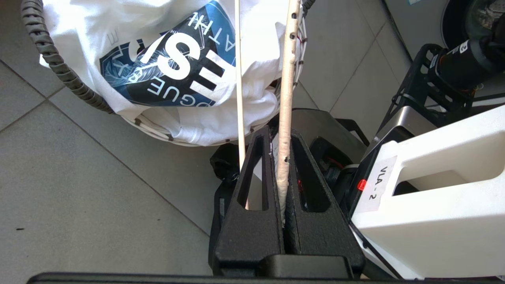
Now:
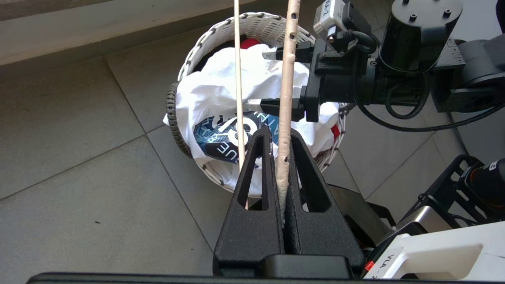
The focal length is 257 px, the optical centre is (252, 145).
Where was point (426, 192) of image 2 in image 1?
[399, 92]
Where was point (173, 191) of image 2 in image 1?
[113, 163]
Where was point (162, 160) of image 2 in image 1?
[84, 129]
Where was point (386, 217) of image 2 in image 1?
[354, 129]
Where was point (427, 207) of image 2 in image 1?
[406, 107]
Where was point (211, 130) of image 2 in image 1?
[131, 65]
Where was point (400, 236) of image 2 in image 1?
[386, 144]
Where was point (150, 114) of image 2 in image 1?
[43, 71]
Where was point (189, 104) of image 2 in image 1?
[76, 24]
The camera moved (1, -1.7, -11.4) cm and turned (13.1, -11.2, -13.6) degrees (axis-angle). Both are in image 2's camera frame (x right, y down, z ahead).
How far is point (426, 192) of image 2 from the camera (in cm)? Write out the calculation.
Match in image 1: (399, 92)
Lens distortion: small
With the camera's turn undone = (399, 92) rotated by (-13.1, 11.2, 13.6) degrees = (476, 195)
Shift in x = 476 - 426 = 50 px
Pixels from centre = 476 - 252 = 224 px
Depth = (focal length * move right - pixels from centre * move ahead) / shift = (257 * 1 - 224 * (-11.4)) / 50 = (257 - (-2553.6)) / 50 = 2810.6 / 50 = 56.2 cm
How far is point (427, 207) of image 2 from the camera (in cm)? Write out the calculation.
Match in image 1: (406, 107)
Lens distortion: small
With the camera's turn undone = (406, 107) rotated by (-13.1, 11.2, 13.6) degrees = (484, 215)
Shift in x = 484 - 427 = 57 px
Pixels from centre = 484 - 252 = 232 px
Depth = (focal length * move right - pixels from centre * move ahead) / shift = (257 * 1 - 232 * (-11.4)) / 57 = (257 - (-2644.8)) / 57 = 2901.8 / 57 = 50.9 cm
